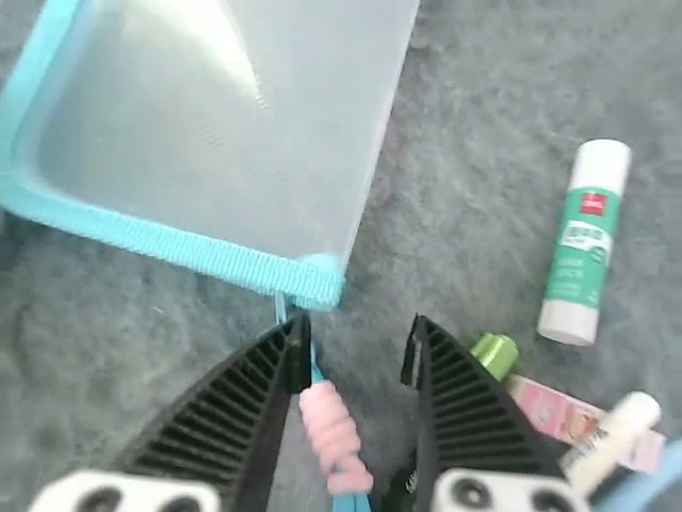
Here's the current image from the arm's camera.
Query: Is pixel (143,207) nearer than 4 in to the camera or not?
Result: nope
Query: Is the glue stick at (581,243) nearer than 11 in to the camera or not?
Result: yep
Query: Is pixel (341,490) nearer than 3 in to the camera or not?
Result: nope
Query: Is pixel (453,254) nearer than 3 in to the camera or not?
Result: nope
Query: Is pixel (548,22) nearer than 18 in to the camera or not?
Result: yep
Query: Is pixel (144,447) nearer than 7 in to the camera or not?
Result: yep
